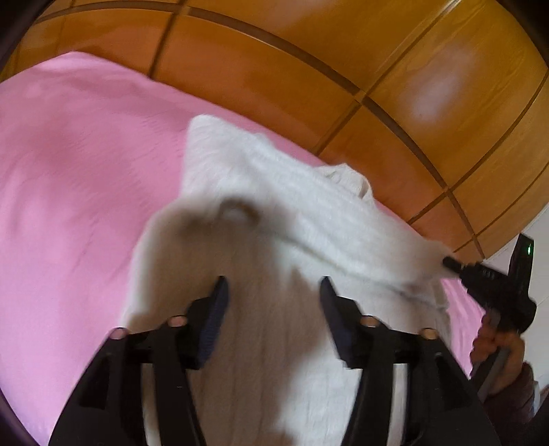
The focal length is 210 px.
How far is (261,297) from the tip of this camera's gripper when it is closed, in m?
0.025

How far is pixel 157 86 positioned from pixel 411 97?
0.489 meters

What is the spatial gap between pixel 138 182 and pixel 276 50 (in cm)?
32.0

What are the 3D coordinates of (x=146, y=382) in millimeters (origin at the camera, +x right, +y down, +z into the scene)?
(-69, 85, 74)

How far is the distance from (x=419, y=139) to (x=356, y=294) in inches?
15.87

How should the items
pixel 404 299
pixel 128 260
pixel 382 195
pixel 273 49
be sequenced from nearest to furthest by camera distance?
1. pixel 128 260
2. pixel 404 299
3. pixel 273 49
4. pixel 382 195

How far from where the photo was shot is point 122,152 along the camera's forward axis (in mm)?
156

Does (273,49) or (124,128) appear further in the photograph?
(273,49)

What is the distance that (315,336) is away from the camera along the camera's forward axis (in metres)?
0.145

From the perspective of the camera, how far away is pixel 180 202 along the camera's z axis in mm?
149

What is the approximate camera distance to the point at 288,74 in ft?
1.013

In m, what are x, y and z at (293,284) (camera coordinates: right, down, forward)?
(0.016, 0.048, 0.167)

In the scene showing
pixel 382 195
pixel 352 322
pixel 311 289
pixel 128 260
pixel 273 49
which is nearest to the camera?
pixel 352 322

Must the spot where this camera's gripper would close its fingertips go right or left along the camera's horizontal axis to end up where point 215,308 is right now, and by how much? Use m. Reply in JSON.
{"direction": "left", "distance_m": 0.026}

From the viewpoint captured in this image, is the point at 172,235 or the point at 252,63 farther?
the point at 252,63

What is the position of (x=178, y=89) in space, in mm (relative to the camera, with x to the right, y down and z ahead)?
(-186, -265, 316)

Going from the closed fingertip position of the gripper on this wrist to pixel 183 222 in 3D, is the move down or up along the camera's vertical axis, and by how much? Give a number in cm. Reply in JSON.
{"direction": "up", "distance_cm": 3.7}

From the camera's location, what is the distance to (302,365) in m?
0.125

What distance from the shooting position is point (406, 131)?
361 millimetres

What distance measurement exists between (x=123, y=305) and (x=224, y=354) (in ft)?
0.227

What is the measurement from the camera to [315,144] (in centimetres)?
41.5

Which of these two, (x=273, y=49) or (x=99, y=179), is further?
(x=273, y=49)

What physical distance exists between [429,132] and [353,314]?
1.591 ft

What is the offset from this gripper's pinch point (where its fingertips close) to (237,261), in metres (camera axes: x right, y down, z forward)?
(-0.027, -0.008, 0.025)

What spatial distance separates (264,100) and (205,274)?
347 millimetres

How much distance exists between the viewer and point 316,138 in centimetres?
40.4

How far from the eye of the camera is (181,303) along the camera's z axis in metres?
0.114
